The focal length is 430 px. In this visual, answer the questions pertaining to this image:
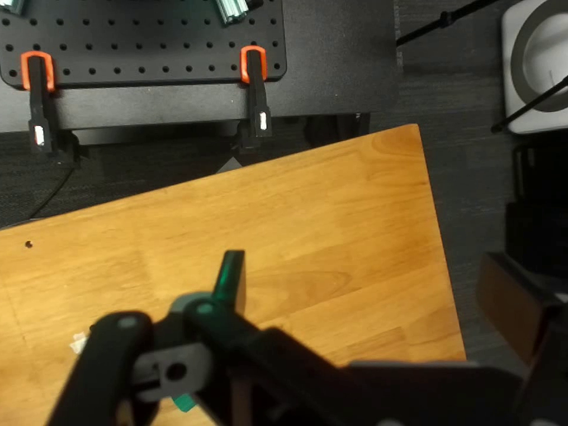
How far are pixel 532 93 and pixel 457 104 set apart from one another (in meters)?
0.228

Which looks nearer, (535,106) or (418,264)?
(418,264)

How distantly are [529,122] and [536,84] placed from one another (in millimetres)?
117

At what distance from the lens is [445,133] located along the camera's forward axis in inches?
60.06

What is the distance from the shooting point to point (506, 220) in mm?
1601

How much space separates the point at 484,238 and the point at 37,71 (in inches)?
60.16

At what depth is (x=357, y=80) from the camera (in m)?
0.560

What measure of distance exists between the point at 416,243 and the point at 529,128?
3.354ft

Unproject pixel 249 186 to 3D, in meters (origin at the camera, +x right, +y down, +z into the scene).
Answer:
(-0.047, -0.036, 0.590)

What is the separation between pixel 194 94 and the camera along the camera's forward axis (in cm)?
50.3

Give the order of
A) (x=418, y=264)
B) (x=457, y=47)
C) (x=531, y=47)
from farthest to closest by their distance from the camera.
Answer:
(x=457, y=47), (x=531, y=47), (x=418, y=264)

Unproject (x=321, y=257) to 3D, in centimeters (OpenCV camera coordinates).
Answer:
(5.4, 6.4, 62.4)

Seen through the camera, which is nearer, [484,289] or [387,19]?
[484,289]

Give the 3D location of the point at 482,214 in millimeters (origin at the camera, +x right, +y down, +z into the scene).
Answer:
(717, 6, 1579)

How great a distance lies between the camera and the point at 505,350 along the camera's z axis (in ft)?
5.397

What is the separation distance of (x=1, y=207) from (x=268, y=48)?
995 millimetres

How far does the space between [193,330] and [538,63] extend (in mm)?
1569

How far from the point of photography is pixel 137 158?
123.2 cm

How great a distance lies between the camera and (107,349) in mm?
97

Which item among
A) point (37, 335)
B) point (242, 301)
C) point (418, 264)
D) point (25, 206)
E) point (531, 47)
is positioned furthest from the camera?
point (531, 47)

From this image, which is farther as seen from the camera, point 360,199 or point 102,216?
point 360,199

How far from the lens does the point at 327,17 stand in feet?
1.781

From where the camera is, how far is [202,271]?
586mm
